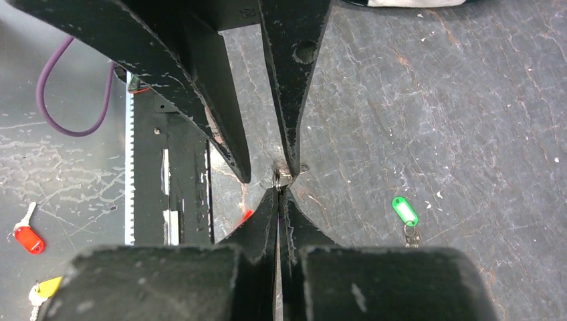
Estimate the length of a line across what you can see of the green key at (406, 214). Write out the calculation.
Physical size ≈ 4.9 cm
Edges: (394, 197), (414, 225)
Size in pixels = √((414 - 394)² + (225 - 197)²) = 34 px
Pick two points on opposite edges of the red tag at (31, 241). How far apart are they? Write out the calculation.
Physical size ≈ 4.9 cm
Edges: (18, 228), (41, 251)
Size in pixels = √((41 - 18)² + (251 - 228)²) = 33 px
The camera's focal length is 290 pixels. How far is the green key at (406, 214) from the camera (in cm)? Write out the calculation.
Depth = focal length · physical size / size in pixels = 290 · 4.9 / 34 = 41.8 cm
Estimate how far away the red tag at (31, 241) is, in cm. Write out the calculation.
Depth = focal length · physical size / size in pixels = 290 · 4.9 / 33 = 43.1 cm
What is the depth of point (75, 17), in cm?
6.8
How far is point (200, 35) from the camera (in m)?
0.116
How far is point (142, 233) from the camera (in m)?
0.427
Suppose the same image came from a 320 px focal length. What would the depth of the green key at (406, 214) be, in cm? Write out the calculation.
Depth = focal length · physical size / size in pixels = 320 · 4.9 / 34 = 46.1 cm
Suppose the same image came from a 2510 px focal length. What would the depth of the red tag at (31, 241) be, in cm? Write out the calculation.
Depth = focal length · physical size / size in pixels = 2510 · 4.9 / 33 = 372.7 cm
